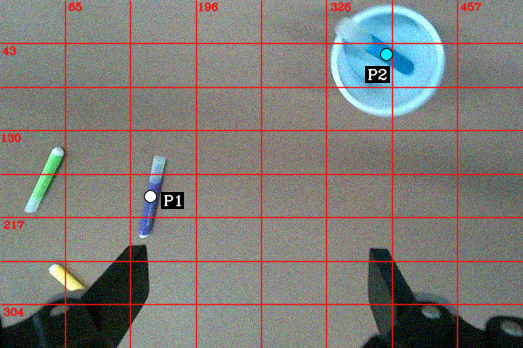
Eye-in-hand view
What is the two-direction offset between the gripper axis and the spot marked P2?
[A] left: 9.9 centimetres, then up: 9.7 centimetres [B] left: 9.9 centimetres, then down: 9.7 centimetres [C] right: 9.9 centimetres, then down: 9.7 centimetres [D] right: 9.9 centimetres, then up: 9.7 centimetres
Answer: D
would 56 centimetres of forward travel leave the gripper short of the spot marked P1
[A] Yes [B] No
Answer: B
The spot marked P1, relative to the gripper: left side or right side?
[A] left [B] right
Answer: A
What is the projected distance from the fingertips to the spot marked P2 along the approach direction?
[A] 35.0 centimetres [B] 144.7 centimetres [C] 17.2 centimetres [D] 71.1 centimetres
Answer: C
